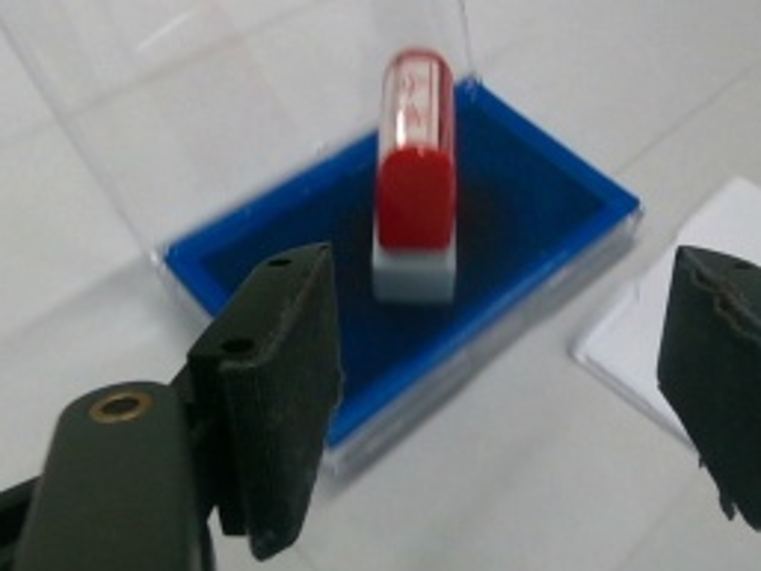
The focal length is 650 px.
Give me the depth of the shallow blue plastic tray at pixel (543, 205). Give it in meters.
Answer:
0.217 m.
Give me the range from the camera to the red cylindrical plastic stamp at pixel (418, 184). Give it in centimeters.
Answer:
16.6 cm.
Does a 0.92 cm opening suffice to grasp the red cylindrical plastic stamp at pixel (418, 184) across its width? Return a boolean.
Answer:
False
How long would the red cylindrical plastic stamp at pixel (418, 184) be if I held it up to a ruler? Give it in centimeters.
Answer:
7.0 cm.
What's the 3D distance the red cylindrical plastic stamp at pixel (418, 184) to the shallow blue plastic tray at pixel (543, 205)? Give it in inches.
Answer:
2.5 in.
